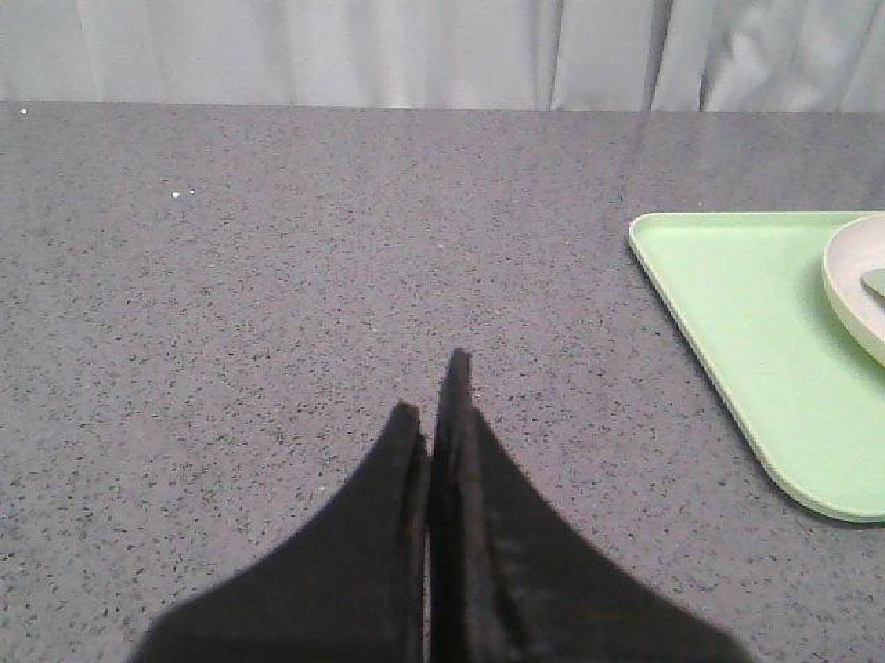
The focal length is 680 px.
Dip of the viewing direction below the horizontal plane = 39 degrees
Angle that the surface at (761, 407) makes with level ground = 1 degree
